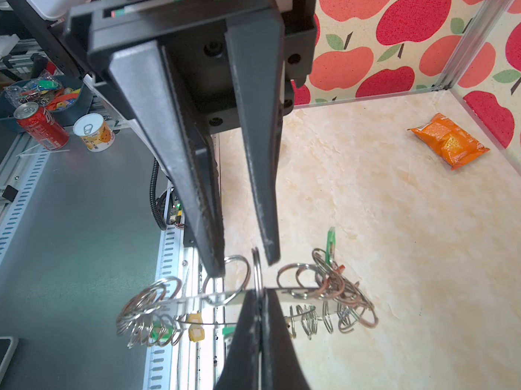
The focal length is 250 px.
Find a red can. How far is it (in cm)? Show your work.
Position in the image: (36, 121)
Edges: (31, 136), (51, 115)
Size in the image = sqrt((51 - 31)^2 + (136 - 115)^2) = 29 px
True size ≈ 6.9 cm
Depth = focal length * true size / size in the image = 250 * 6.9 / 29 = 59.5 cm
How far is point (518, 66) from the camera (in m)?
0.599
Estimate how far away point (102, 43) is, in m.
0.090
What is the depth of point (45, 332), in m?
0.448
